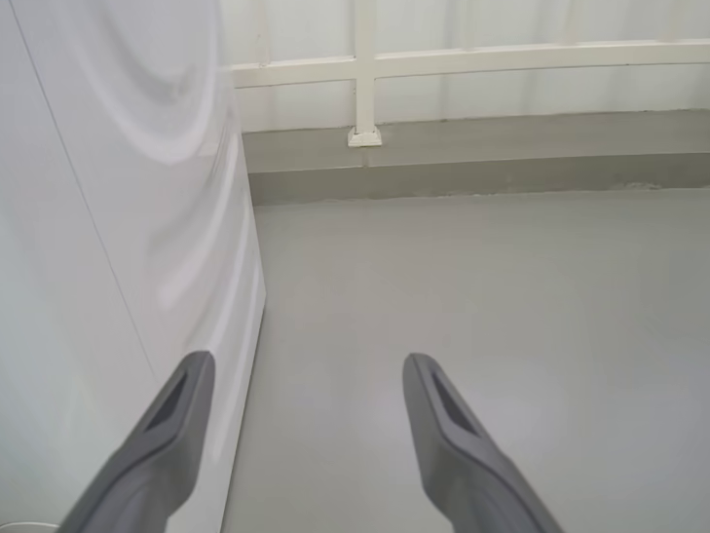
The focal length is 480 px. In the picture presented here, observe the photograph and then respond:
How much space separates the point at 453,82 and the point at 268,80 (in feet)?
1.426

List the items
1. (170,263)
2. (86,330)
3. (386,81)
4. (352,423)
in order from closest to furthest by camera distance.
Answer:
(86,330)
(170,263)
(352,423)
(386,81)

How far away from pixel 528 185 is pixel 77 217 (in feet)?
3.159

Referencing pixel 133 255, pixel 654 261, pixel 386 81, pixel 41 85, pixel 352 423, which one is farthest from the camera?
pixel 386 81

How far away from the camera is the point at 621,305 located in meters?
0.735

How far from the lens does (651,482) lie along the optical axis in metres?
0.494

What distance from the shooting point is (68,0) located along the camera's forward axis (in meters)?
0.226

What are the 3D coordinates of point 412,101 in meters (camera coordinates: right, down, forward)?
(0.128, -0.385, 1.212)

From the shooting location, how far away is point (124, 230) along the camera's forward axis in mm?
270

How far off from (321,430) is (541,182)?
29.02 inches

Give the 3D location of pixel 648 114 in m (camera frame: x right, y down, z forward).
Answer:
(0.665, -0.343, 1.223)

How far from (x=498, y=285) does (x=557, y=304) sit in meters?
0.090

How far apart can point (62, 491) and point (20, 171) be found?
22.6cm

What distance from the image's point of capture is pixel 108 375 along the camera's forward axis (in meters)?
0.240

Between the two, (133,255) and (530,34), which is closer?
(133,255)

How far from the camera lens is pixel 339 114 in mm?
1161

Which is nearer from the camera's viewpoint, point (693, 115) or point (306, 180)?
point (306, 180)

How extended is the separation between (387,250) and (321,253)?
0.384 feet

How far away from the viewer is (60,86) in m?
0.215

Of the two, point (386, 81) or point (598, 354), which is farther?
point (386, 81)

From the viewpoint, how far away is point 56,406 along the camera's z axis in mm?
237

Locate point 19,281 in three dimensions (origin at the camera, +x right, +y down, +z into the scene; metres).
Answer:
(-0.146, 0.005, 0.192)

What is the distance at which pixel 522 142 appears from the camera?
3.608 feet
